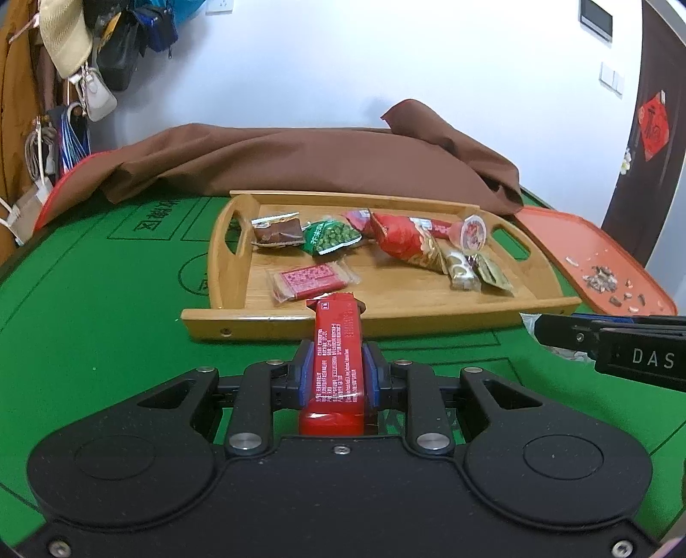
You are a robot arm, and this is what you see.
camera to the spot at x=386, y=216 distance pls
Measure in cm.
31.7 centimeters
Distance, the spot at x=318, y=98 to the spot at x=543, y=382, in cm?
92.1 centimeters
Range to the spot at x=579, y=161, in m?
0.991 meters
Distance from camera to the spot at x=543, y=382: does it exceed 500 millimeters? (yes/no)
no
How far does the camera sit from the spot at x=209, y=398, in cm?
8.1 centimeters
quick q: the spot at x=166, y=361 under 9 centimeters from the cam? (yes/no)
no
